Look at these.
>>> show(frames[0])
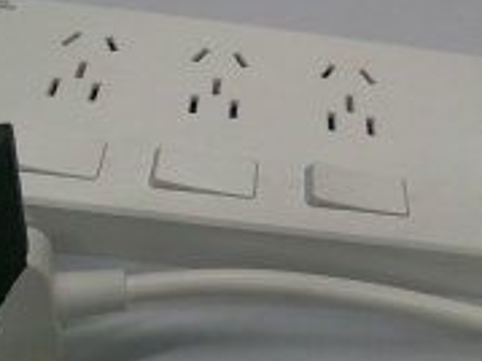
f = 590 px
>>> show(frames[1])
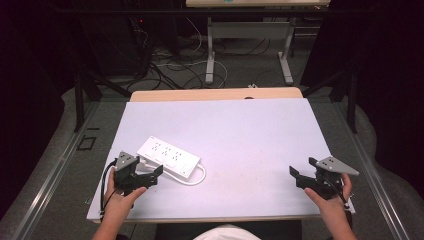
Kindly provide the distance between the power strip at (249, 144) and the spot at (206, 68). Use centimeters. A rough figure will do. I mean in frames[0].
about 4 cm

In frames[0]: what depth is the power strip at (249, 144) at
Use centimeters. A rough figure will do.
about 18 cm

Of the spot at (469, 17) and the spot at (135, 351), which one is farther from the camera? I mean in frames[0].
the spot at (469, 17)

